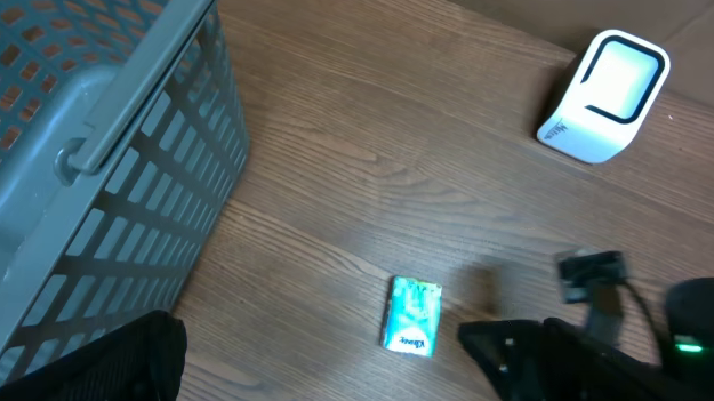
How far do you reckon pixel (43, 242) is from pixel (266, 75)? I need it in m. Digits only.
0.371
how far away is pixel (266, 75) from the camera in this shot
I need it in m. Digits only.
0.475
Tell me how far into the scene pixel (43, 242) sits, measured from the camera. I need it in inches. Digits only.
5.8
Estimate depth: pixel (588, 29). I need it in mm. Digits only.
472
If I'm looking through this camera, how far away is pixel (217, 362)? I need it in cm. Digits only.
39.0
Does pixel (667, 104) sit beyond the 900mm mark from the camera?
No.
